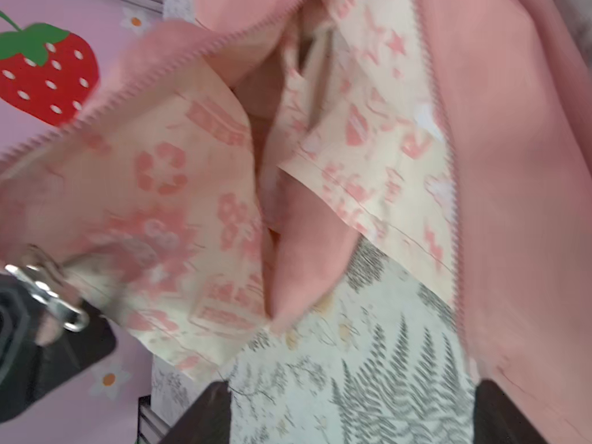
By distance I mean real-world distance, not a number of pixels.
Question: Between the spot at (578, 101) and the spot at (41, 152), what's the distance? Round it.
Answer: approximately 21 cm

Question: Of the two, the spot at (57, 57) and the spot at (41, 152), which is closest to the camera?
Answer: the spot at (41, 152)

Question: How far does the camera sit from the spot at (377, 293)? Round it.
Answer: approximately 25 cm

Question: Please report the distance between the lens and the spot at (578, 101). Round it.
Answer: approximately 13 cm

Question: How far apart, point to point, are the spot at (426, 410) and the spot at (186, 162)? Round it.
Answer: approximately 18 cm

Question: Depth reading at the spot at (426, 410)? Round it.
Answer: approximately 21 cm

